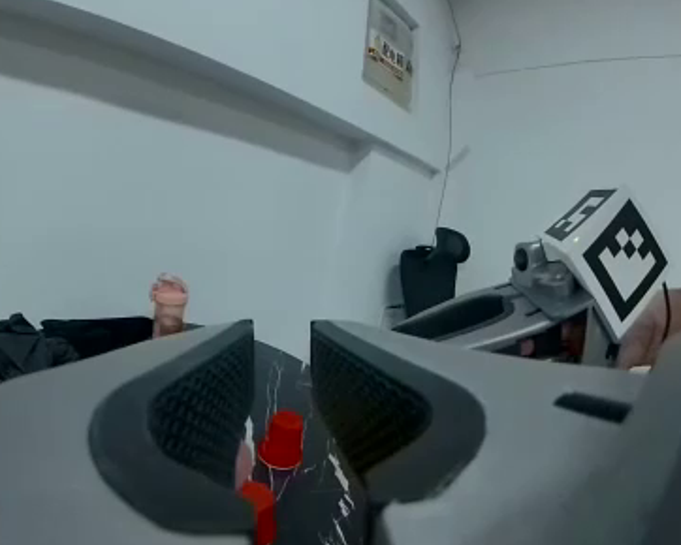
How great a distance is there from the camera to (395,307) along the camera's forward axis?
1642 millimetres

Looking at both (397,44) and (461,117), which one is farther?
(461,117)

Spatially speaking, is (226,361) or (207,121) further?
(207,121)

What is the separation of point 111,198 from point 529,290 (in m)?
0.835

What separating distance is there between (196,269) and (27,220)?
50.2 centimetres

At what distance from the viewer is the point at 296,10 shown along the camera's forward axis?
2.068 feet

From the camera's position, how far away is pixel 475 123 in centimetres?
150.0

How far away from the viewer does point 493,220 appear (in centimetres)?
152.4

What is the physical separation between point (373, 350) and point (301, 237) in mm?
1061

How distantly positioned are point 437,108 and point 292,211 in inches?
43.39

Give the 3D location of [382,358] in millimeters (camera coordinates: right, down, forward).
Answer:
(12, 25, 87)

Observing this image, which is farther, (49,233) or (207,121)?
(207,121)

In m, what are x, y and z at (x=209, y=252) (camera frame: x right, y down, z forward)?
(-0.410, -0.048, 0.846)

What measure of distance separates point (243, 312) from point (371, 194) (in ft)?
2.405

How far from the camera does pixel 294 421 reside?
1.507 ft

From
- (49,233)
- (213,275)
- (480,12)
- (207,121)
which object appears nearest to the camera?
(49,233)

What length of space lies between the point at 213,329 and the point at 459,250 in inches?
60.83

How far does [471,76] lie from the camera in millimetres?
1453

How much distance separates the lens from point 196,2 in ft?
1.371

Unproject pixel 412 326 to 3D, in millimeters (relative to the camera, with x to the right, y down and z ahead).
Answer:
(60, 46, 250)

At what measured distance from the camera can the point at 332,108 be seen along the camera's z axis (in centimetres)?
85.4

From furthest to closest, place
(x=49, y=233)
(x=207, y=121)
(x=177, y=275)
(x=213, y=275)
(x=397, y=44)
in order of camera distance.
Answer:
1. (x=397, y=44)
2. (x=213, y=275)
3. (x=177, y=275)
4. (x=207, y=121)
5. (x=49, y=233)

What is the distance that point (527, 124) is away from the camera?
1.332 meters
